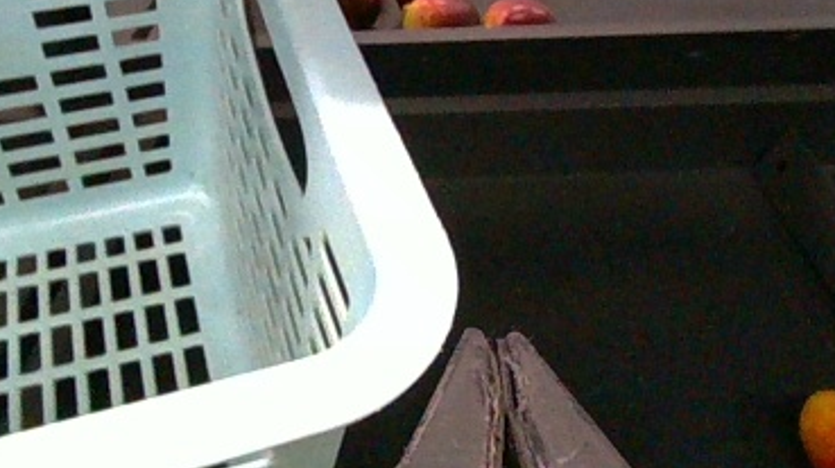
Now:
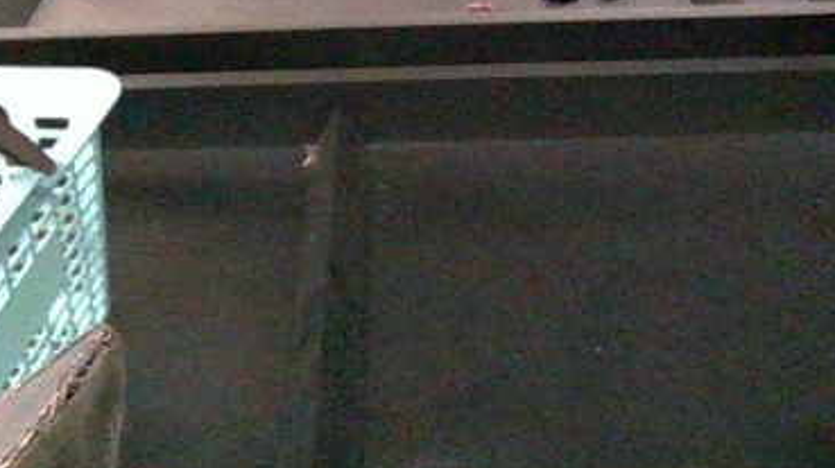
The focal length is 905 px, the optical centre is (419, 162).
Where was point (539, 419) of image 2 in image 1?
hidden
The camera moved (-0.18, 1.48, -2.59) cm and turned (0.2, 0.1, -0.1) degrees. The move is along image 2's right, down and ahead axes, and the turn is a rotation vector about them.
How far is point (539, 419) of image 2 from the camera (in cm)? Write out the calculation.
Match in image 1: hidden, so can't triangulate
Depth ≈ 59.2 cm
